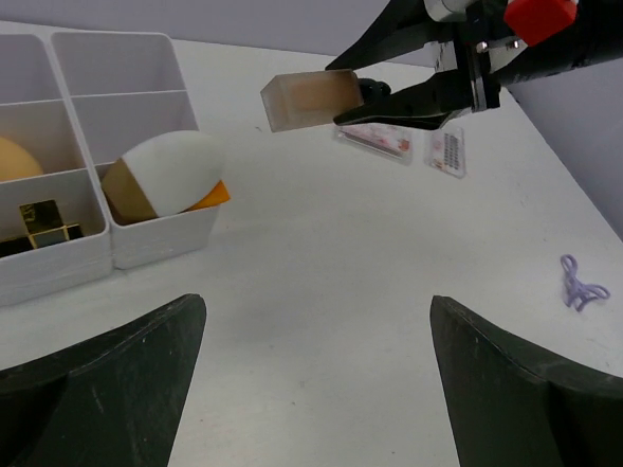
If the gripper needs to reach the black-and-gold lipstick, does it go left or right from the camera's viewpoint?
left
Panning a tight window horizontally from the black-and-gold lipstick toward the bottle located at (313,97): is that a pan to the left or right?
right
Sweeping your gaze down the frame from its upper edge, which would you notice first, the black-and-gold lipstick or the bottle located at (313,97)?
the bottle
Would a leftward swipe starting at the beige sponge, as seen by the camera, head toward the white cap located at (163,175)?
no
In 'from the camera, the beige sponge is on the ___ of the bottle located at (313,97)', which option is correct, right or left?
left
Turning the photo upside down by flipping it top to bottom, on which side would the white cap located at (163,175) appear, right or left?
left
